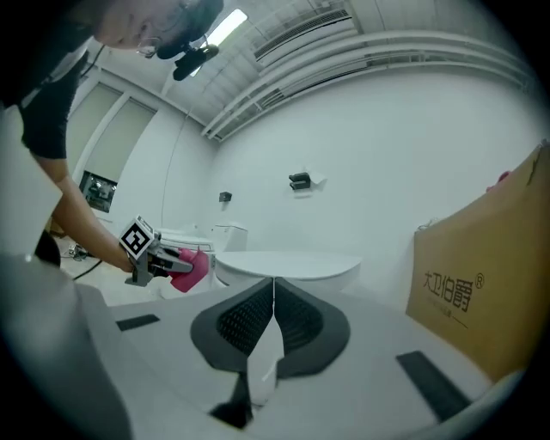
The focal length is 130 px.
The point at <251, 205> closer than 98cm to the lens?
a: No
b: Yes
a
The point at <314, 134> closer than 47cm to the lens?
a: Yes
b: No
b
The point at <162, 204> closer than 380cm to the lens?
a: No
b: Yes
b
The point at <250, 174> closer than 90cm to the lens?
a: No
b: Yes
a
